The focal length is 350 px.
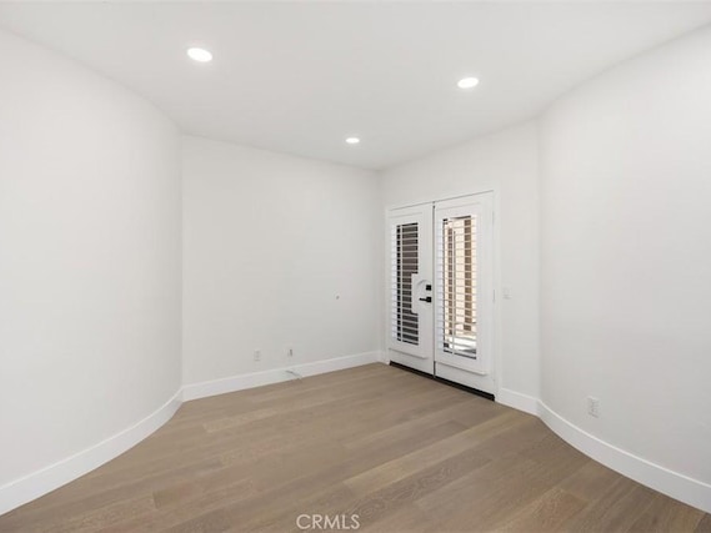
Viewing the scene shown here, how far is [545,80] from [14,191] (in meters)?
3.46

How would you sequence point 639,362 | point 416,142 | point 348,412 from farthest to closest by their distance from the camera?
point 416,142
point 348,412
point 639,362

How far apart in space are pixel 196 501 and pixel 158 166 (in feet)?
8.30

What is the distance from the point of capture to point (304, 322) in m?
4.26

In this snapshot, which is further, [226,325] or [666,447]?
[226,325]

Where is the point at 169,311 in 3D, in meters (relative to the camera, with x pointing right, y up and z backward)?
(-1.70, -0.41, -3.14)

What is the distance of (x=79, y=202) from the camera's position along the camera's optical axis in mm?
2241

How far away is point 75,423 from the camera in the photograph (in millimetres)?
2211

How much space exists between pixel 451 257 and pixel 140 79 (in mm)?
3238

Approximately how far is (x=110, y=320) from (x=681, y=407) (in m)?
3.71

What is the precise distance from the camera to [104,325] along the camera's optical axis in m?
2.41

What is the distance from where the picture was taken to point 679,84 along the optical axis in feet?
6.76

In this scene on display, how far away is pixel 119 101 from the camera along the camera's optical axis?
2.51m

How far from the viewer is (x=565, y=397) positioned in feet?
9.08

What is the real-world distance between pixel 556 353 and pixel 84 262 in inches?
141

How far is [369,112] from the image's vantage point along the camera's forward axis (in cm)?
300

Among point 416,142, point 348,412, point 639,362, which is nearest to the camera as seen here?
point 639,362

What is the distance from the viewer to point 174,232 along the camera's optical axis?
326 cm

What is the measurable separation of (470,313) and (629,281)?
162 cm

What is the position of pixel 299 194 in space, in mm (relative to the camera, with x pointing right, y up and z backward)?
(-693, 890, -4247)

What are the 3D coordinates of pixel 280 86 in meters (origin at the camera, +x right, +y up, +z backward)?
(-0.55, 1.32, -2.54)

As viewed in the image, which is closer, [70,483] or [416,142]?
[70,483]

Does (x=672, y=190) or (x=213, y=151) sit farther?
(x=213, y=151)
